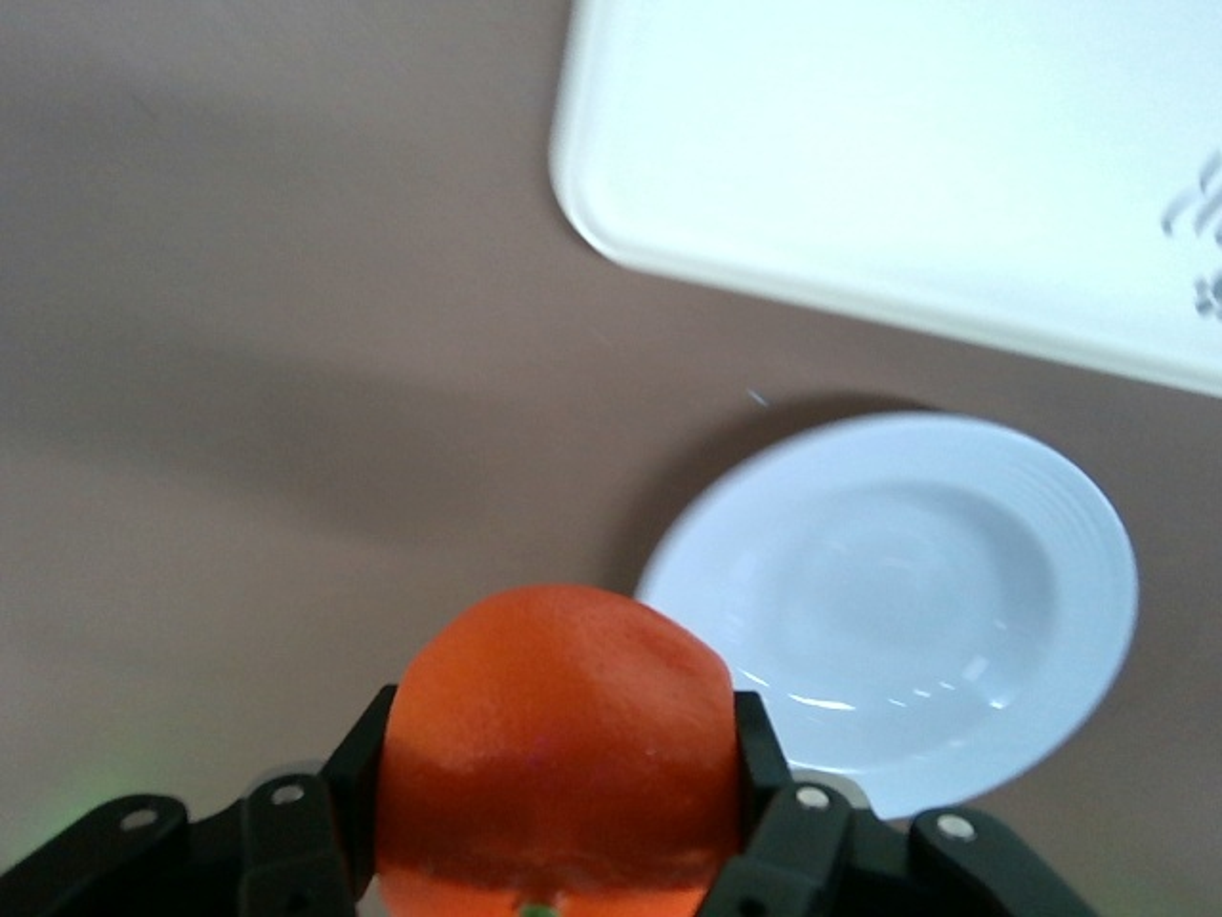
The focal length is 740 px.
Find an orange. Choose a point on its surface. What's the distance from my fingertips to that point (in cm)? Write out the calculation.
Where the fingertips would meet: at (570, 746), depth ≈ 16.4 cm
Orange: at (558, 772), depth ≈ 11.5 cm
Forward = object depth - fingertip depth = 11.5 - 16.4 = -4.9 cm
Right of the fingertips ≈ 0.1 cm
Down from the fingertips ≈ -1.4 cm
Total distance = √(forward² + right² + down²) = √((-4.9)² + 0.1² + (-1.4)²) = 5.1 cm
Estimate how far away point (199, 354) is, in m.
0.307
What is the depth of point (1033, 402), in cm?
31.3
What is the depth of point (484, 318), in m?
0.301
